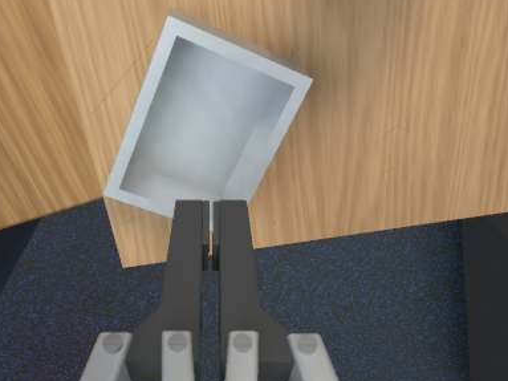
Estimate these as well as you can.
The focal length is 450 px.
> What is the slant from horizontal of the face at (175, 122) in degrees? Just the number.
0
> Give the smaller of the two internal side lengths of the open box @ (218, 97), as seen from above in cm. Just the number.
4.8
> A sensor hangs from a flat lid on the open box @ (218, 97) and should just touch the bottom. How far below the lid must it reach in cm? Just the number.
2.6
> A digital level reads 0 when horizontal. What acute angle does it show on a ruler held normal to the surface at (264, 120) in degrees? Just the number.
2
